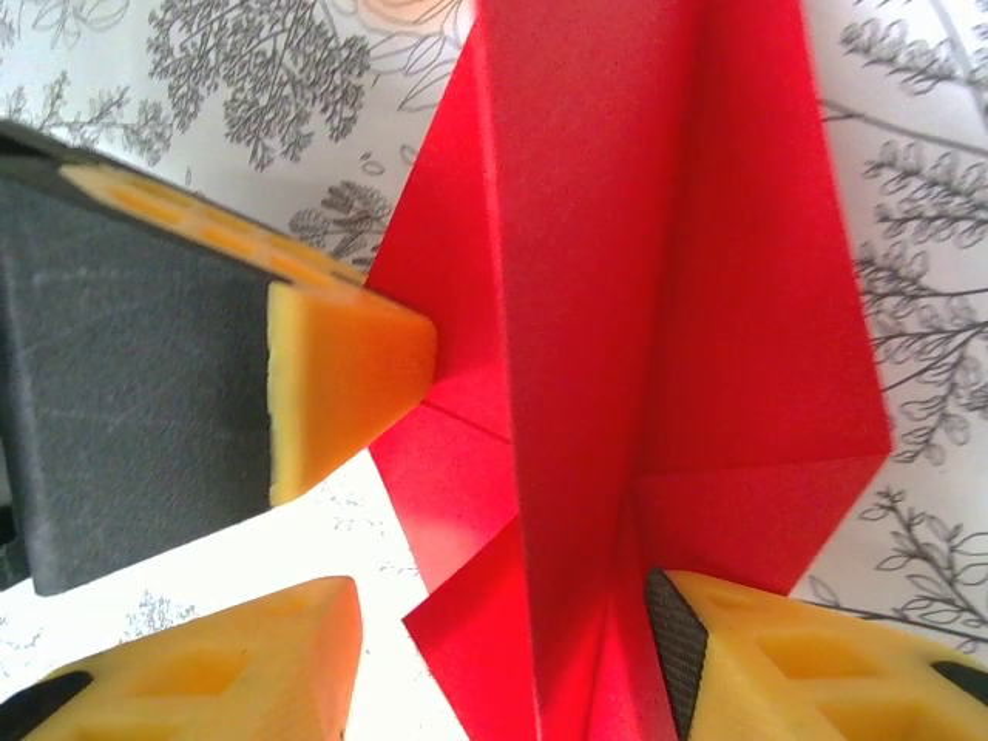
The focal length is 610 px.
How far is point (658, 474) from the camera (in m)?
0.105
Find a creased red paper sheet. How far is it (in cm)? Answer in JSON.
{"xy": [656, 394], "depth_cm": 10.3}
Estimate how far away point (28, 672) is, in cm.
24.3
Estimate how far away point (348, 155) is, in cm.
13.9
